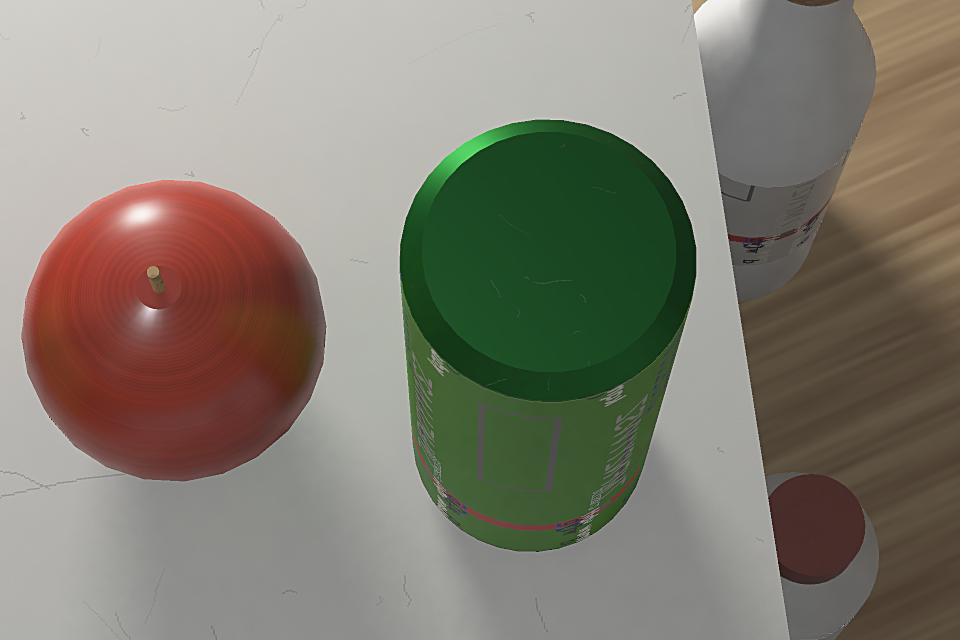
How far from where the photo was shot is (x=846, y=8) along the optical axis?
678 mm

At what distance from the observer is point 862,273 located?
0.868 m

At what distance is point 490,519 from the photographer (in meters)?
0.526

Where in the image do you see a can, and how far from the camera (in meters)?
(541, 327), 0.430 meters

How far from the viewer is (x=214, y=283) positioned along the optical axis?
51.0 cm

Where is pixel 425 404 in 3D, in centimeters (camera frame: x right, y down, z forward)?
(-1.1, 1.6, 47.8)

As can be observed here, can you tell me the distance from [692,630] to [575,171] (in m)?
0.149

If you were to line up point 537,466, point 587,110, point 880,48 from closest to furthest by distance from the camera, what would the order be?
1. point 537,466
2. point 587,110
3. point 880,48

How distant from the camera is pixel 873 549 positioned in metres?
0.742

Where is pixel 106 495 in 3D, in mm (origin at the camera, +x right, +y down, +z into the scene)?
(-85, 40, 557)

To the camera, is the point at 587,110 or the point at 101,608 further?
the point at 587,110

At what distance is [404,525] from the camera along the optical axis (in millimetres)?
556

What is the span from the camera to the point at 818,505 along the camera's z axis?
71.1cm

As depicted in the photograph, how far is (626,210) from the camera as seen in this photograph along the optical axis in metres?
0.436

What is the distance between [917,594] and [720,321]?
0.293 metres

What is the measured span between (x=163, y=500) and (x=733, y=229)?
0.291m

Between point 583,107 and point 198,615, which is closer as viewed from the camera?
point 198,615
